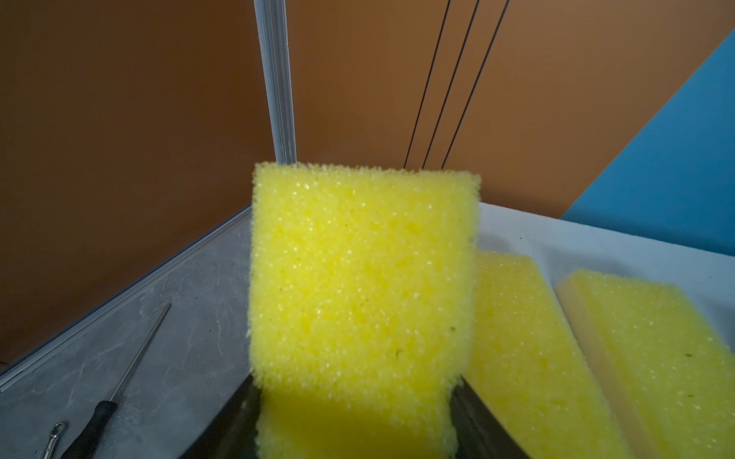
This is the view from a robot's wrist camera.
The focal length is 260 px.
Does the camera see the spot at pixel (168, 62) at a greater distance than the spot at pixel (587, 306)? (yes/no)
Yes.

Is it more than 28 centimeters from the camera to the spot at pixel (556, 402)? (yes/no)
No.

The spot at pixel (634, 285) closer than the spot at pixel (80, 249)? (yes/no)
Yes.

